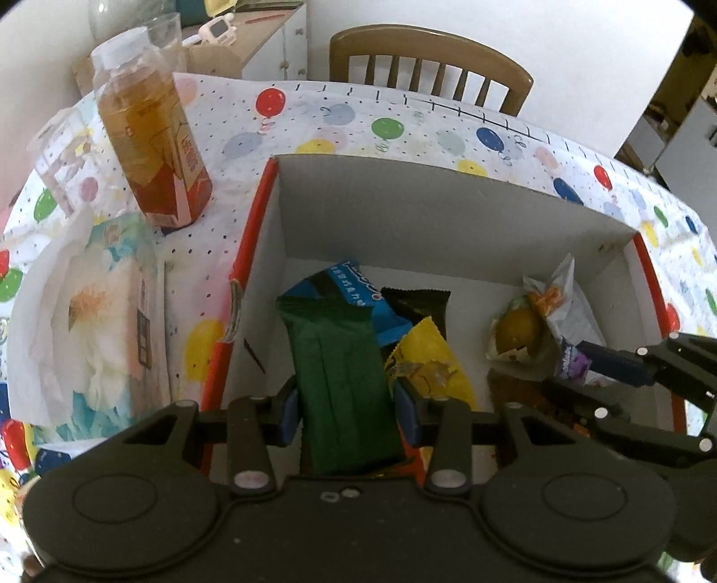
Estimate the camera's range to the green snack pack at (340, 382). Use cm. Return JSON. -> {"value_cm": 12.4}
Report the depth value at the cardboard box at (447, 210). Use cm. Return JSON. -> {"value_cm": 20.5}
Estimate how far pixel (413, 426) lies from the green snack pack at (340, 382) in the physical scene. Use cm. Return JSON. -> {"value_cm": 3.5}
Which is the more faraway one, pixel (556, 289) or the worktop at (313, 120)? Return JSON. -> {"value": "worktop at (313, 120)"}
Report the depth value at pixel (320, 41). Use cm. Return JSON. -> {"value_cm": 78.7}
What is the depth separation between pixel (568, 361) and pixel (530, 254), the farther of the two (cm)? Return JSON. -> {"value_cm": 6.4}
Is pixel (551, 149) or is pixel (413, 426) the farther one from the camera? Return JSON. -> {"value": "pixel (551, 149)"}
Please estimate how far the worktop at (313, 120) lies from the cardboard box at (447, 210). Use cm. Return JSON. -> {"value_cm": 24.3}
